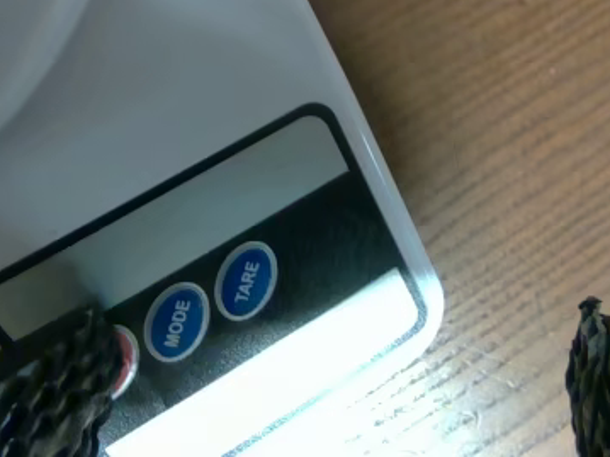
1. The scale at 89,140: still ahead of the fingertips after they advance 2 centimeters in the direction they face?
No
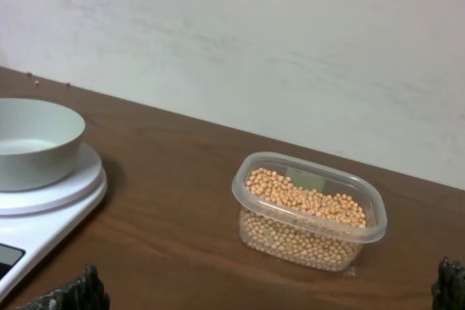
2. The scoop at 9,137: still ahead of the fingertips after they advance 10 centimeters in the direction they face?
Yes
